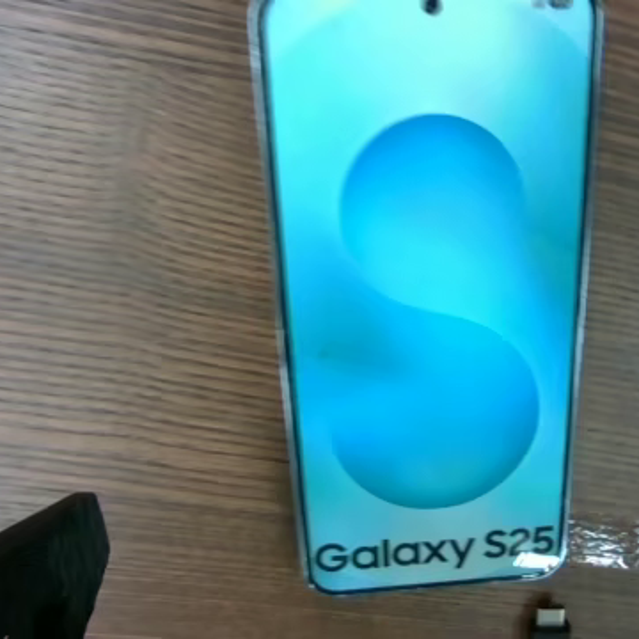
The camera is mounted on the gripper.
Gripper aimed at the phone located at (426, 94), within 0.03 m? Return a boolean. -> False
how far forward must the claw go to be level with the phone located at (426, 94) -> 5.4 cm
